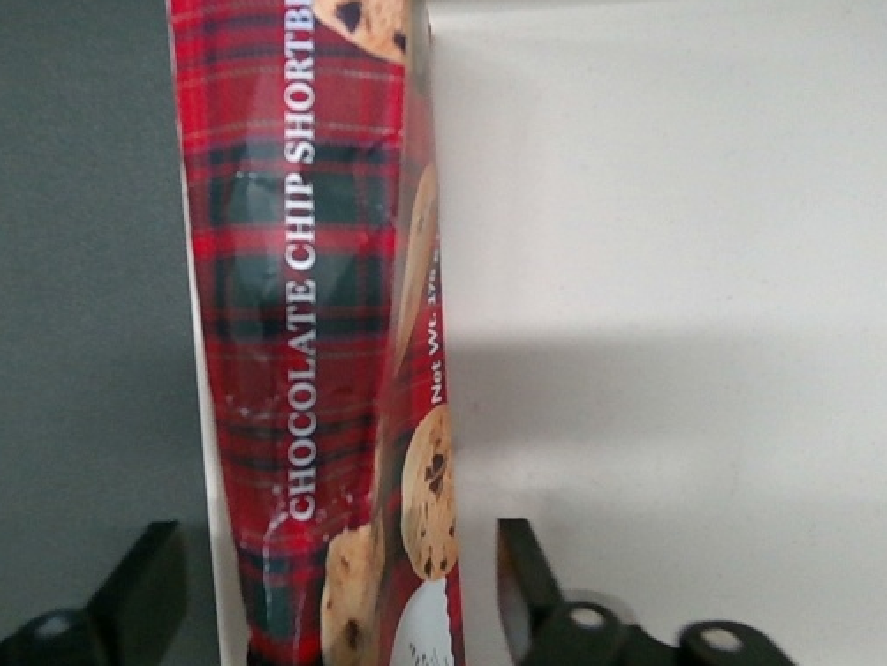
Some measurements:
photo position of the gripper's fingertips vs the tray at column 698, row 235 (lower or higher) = lower
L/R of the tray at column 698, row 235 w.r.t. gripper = right
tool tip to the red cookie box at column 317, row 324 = 90 millimeters
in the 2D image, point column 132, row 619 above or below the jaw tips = below
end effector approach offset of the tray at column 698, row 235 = 43 millimeters
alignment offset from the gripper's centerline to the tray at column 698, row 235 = right: 102 millimeters, up: 69 millimeters
